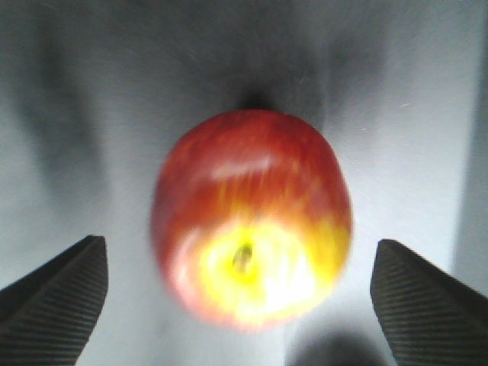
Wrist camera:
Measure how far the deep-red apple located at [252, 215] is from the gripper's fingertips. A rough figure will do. 2 centimeters
